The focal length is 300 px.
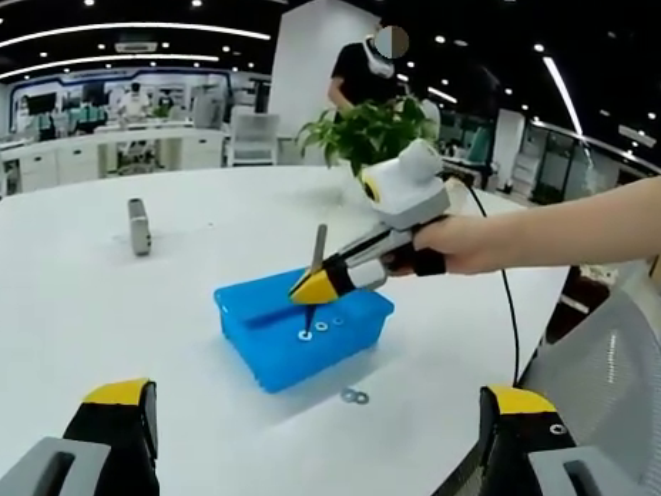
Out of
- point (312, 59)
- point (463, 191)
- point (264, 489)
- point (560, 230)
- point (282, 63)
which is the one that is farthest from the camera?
point (282, 63)

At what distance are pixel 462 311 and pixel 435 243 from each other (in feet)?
0.715

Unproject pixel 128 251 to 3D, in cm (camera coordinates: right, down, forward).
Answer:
(-34.7, 0.8, 43.5)

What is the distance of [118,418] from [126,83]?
610.1cm

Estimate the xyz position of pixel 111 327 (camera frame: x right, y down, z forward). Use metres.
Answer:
(-0.256, 0.095, 0.277)

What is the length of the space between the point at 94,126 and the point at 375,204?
530.6 centimetres

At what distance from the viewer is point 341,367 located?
0.302 metres

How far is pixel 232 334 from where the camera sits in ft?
0.911

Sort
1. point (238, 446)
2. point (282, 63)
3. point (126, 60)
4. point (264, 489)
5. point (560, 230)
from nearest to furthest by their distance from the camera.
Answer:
point (264, 489) → point (238, 446) → point (560, 230) → point (282, 63) → point (126, 60)

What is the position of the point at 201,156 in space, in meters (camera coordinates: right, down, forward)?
(-1.146, -0.817, 2.415)

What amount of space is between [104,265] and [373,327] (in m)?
0.417

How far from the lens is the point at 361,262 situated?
0.274 metres

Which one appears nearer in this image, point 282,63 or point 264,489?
point 264,489

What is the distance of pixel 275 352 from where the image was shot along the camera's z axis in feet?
0.990

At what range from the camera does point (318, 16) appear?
2.507 metres

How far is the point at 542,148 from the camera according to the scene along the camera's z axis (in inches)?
174.18

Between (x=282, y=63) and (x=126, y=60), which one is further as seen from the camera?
(x=126, y=60)

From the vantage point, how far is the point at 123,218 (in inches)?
21.75

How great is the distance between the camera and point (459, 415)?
9.87 inches

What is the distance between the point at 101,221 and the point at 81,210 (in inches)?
5.05

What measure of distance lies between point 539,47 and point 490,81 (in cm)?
216.7

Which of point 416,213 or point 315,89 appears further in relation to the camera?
point 315,89

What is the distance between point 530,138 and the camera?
14.872ft
